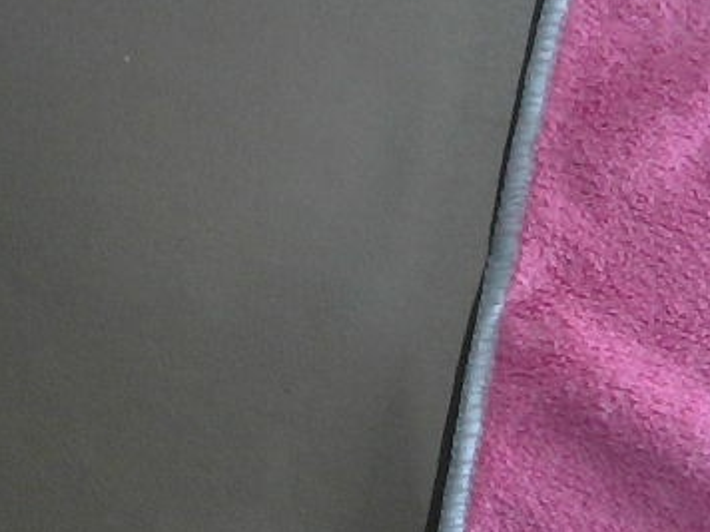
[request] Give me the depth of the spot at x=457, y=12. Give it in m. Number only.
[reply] 0.222
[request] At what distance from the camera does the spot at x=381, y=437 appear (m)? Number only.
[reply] 0.206
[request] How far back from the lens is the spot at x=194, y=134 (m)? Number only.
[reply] 0.207
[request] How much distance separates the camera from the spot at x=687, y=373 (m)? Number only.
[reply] 0.218
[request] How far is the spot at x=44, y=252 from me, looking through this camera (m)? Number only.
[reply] 0.198
